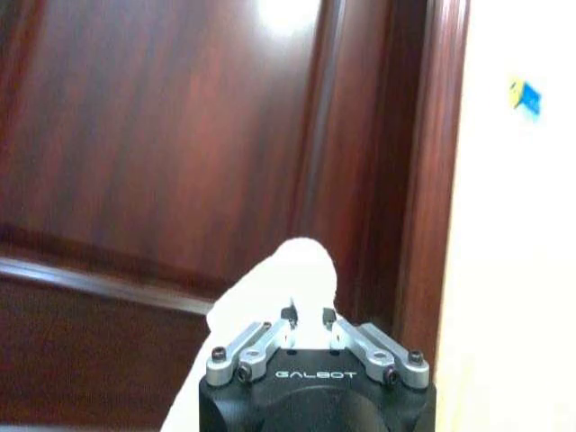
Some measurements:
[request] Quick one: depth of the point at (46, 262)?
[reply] 360mm
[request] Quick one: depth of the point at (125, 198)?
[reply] 400mm
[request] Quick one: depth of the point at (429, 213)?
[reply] 479mm
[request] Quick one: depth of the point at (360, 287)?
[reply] 532mm
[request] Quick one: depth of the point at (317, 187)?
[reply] 525mm
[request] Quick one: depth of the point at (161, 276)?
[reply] 414mm
